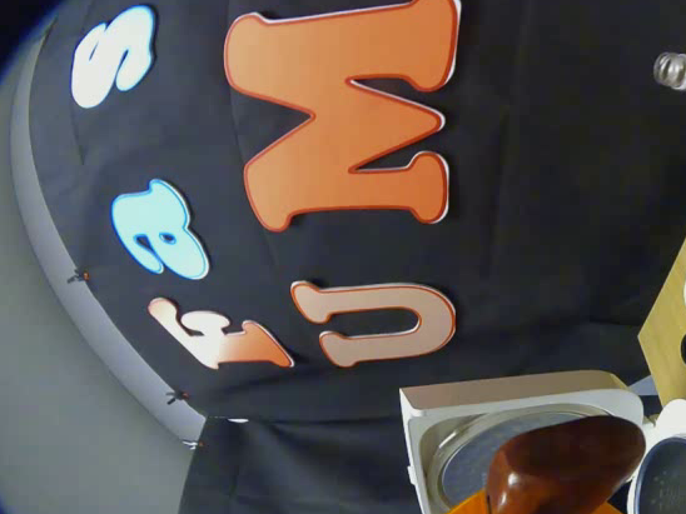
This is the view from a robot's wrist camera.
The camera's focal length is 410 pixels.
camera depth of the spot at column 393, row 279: 67 centimetres
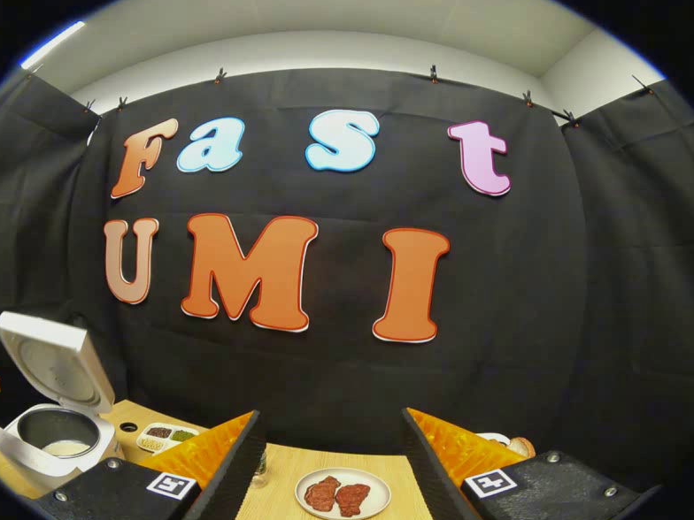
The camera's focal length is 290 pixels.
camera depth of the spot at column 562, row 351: 60 centimetres
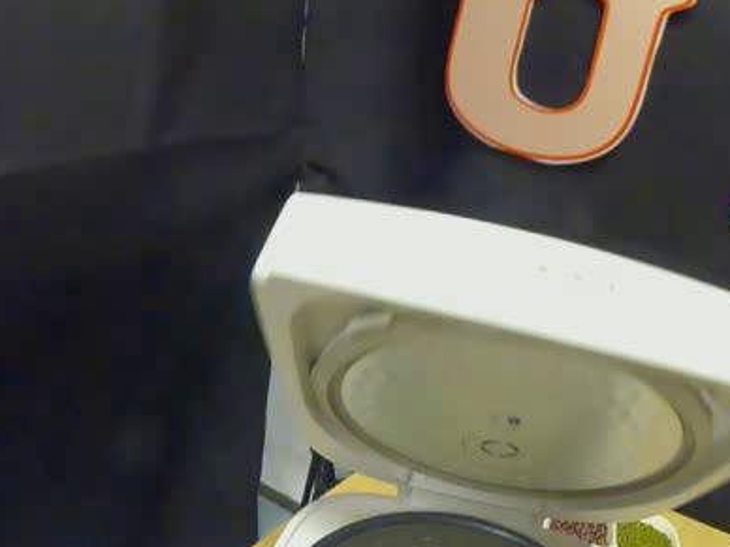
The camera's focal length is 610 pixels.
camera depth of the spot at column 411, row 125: 86 centimetres
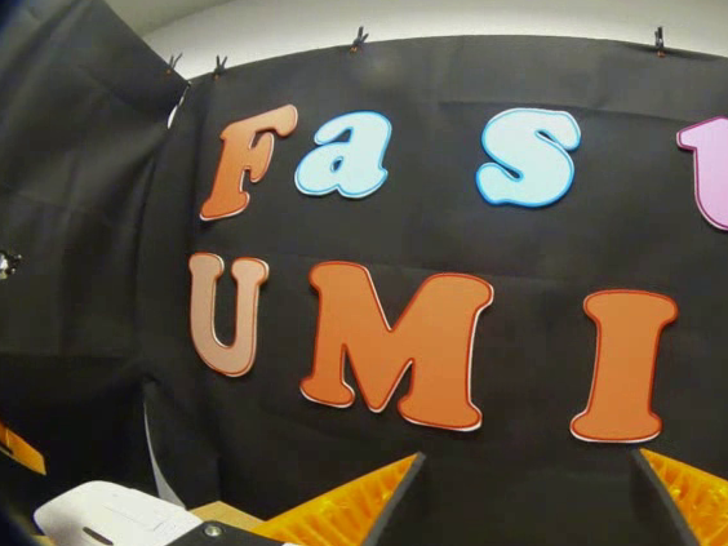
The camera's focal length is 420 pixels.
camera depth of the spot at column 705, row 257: 53 centimetres
